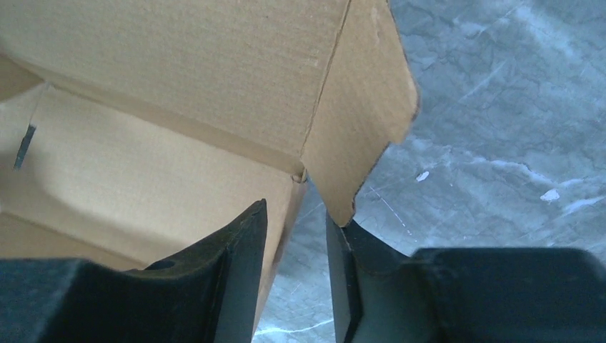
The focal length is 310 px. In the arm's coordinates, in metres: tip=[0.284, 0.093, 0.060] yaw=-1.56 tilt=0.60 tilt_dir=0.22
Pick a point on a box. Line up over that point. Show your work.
Box: pixel (192, 100)
Where the gripper would land: (310, 180)
Offset right in the image ≈ -0.043 m
Offset up in the image ≈ 0.051 m
Image right, in the arm's axes = (cos(yaw), sin(yaw)) = (cos(-1.56), sin(-1.56)) = (0.011, -1.000)
Image up, in the arm's axes = (-sin(yaw), cos(yaw)) = (1.000, 0.011)
Move = offset right * image right + offset up * image up = -0.043 * (0.011, -1.000) + 0.051 * (1.000, 0.011) = (0.051, 0.044) m
New position = tip + move = (0.284, 0.093) + (0.051, 0.044) = (0.335, 0.137) m
Length of the move = sqrt(0.051^2 + 0.044^2) = 0.067 m
Lined up to begin with (within 0.02 m)? 0.067 >= 0.02, so no
